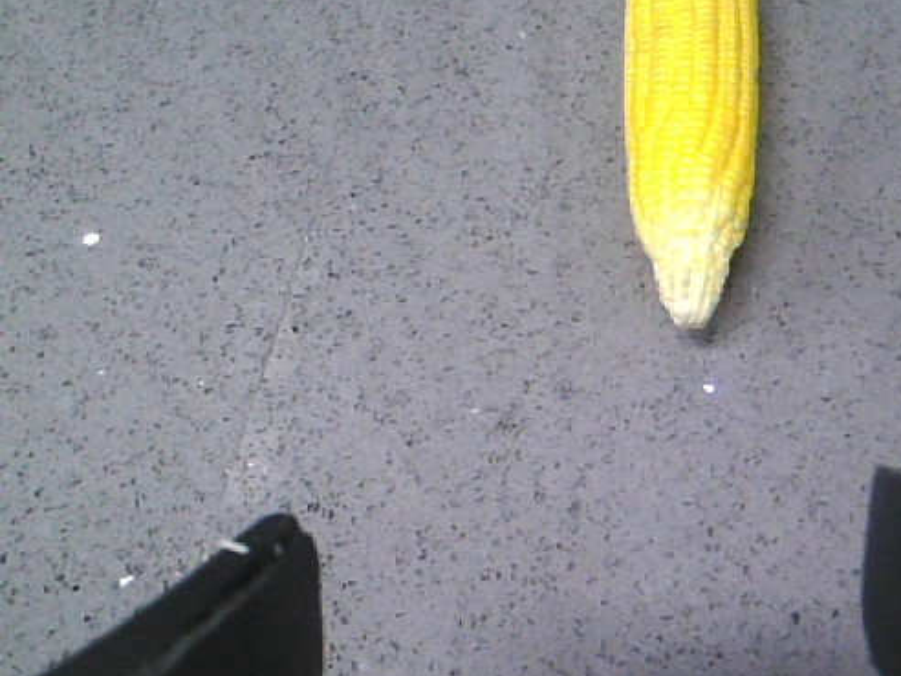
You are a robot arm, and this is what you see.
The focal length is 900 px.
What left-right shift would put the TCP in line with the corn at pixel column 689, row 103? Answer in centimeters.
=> right by 3.2
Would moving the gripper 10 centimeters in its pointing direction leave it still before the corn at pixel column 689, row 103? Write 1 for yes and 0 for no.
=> 1
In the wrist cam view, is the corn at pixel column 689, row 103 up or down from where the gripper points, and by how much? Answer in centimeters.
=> up by 3.4
